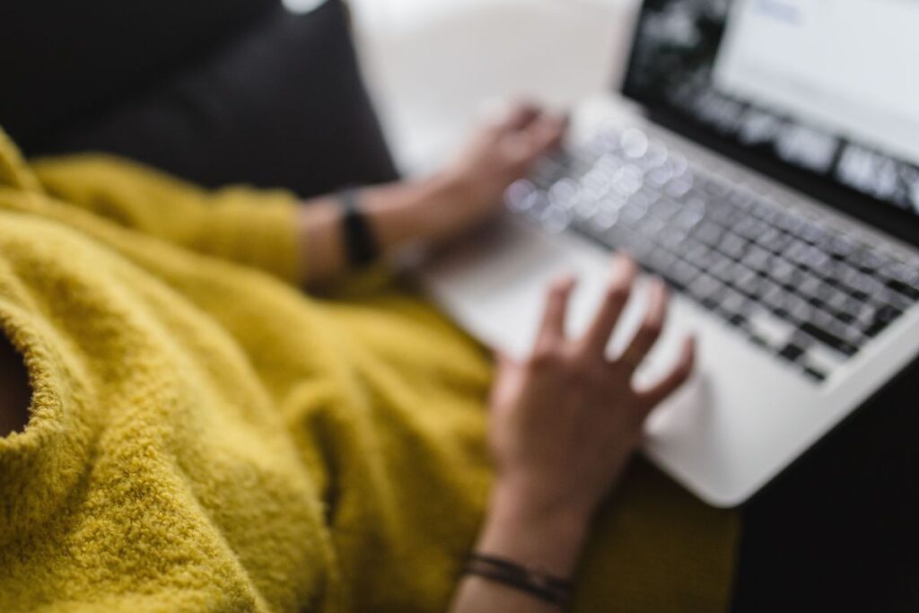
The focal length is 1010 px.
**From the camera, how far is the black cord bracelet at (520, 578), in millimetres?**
The camera is 578 mm from the black cord bracelet at (520, 578).

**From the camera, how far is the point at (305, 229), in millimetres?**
The camera is 736 mm from the point at (305, 229).

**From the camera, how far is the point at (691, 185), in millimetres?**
The camera is 744 mm from the point at (691, 185).

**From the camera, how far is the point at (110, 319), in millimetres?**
The camera is 543 mm from the point at (110, 319).

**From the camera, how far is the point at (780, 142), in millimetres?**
The camera is 712 mm from the point at (780, 142).

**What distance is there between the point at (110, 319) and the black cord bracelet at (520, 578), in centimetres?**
Somewhere around 27.1 cm.

